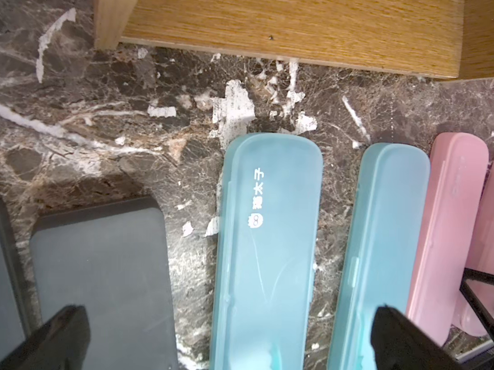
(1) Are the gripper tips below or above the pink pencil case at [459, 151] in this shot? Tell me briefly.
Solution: The gripper tips appear below the pink pencil case at [459, 151] in the shot.
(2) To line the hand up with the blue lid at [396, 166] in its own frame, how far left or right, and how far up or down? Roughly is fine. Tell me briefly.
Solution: Move 15 centimetres right and 4 centimetres down.
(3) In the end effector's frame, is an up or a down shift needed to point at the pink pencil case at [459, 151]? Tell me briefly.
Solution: Go down.
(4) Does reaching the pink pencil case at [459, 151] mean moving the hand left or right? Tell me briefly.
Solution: Easy: right.
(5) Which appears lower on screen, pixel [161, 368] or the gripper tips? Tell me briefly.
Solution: Pixel [161, 368] is lower in the image.
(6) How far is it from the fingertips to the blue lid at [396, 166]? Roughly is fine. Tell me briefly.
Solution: roughly 23 centimetres
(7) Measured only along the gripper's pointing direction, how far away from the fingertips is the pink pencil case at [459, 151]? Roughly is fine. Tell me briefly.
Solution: 21 centimetres.
